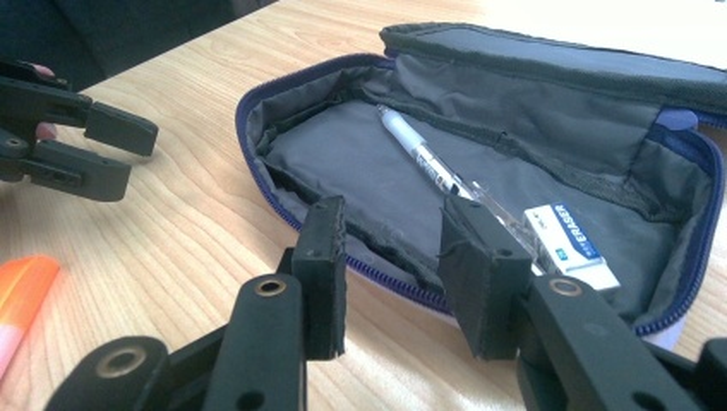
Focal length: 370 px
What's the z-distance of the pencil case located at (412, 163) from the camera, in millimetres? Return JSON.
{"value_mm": 206}

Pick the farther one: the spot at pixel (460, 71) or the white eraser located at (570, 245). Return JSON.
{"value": "spot at pixel (460, 71)"}

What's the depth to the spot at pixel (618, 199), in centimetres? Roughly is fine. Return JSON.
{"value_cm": 17}

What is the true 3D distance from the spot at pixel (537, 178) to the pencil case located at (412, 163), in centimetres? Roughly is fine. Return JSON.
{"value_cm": 6}

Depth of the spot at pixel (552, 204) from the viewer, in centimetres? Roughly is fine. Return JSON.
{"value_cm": 17}

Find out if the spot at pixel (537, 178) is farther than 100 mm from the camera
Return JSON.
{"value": true}

